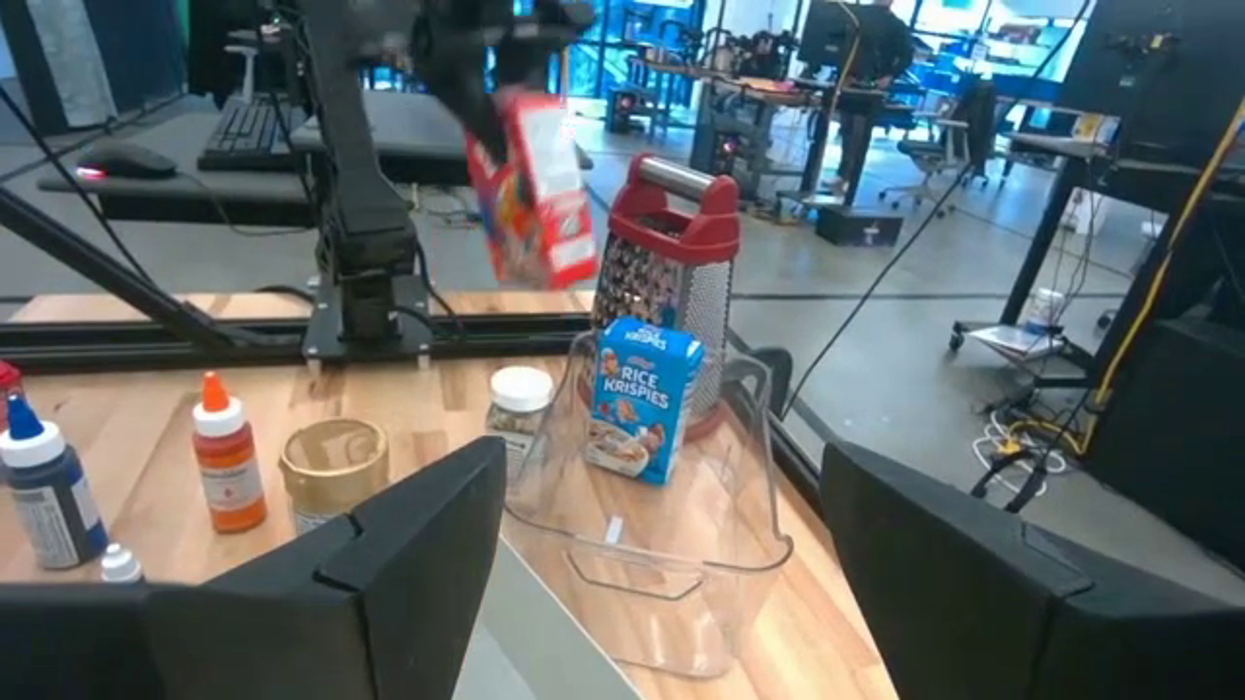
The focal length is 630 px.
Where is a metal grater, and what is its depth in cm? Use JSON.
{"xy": [668, 263], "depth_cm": 54.1}
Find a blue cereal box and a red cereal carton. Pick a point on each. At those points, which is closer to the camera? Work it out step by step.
Blue cereal box: pixel (650, 358), depth ≈ 49.4 cm
Red cereal carton: pixel (533, 201), depth ≈ 40.8 cm
Depths: 40.8 < 49.4
Closer: red cereal carton
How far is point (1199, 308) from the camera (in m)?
2.07
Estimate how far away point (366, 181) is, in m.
0.59
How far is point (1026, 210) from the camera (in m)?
4.87
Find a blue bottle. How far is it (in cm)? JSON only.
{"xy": [59, 512], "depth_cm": 37.9}
